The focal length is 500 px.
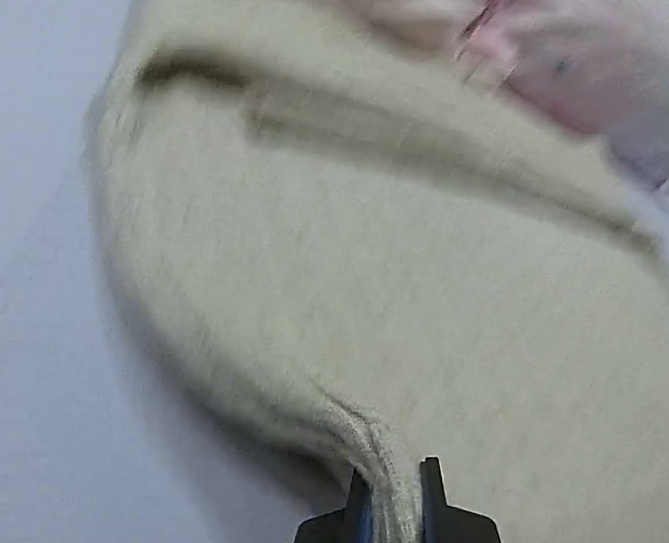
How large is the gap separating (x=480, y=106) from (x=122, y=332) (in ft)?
1.17

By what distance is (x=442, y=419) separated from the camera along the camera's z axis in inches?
6.40

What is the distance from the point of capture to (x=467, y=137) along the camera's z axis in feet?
1.05

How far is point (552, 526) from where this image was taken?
15.2 centimetres

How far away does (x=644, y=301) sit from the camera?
0.33 m

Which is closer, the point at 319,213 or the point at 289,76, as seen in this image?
the point at 319,213

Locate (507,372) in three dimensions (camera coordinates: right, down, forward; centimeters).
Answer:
(7.1, 4.1, 19.6)

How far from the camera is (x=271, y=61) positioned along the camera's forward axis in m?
0.25

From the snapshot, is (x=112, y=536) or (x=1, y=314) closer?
(x=112, y=536)

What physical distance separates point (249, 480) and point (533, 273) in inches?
7.87

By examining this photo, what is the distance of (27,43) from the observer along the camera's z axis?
20.3 cm

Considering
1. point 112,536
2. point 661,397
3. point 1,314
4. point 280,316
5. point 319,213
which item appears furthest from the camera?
point 661,397

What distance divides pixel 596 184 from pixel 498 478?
336 millimetres

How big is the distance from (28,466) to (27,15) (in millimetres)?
246

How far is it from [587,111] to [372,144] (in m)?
0.42

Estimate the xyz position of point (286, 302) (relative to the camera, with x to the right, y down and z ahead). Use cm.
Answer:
(-1.6, 1.0, 16.6)

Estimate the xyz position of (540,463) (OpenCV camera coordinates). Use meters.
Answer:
(0.078, 0.072, 0.170)

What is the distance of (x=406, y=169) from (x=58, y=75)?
187 millimetres

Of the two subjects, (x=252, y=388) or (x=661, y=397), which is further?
(x=661, y=397)

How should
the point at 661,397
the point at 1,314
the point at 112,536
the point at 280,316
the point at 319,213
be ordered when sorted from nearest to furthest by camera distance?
the point at 112,536, the point at 1,314, the point at 280,316, the point at 319,213, the point at 661,397

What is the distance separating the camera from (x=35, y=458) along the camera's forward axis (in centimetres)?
10.2

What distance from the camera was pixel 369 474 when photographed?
0.323 ft

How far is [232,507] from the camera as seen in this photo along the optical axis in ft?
0.39
